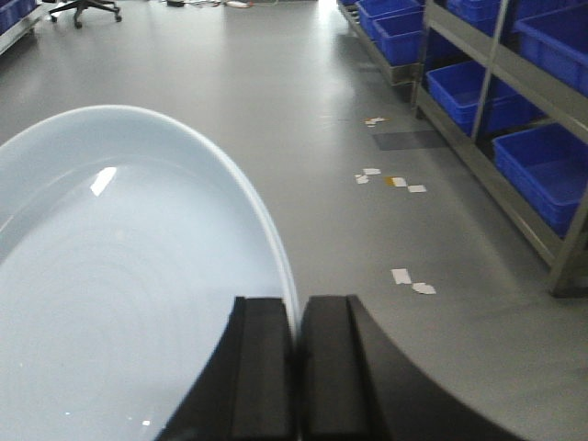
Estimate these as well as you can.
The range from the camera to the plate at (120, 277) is 0.18 m.
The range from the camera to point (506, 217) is 1.74 m.
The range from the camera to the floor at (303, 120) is 2.54 m.
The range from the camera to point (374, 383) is 0.08 m.
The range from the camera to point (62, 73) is 3.10 m.
